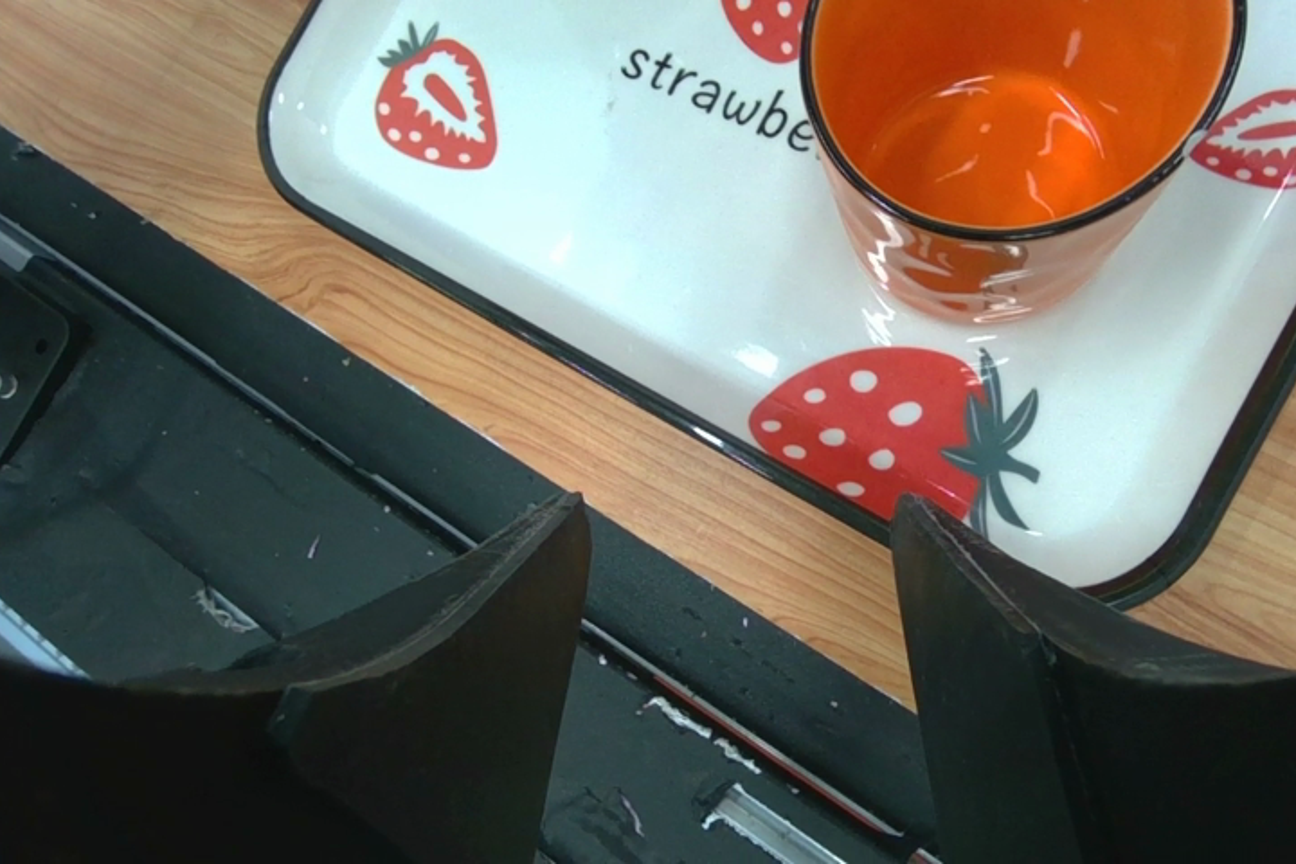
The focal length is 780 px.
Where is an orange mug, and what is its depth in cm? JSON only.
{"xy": [1008, 112], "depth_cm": 23.5}
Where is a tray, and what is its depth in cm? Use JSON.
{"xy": [566, 162], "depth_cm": 27.6}
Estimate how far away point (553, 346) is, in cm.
25.4
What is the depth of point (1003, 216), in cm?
23.5
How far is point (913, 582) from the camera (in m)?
0.129
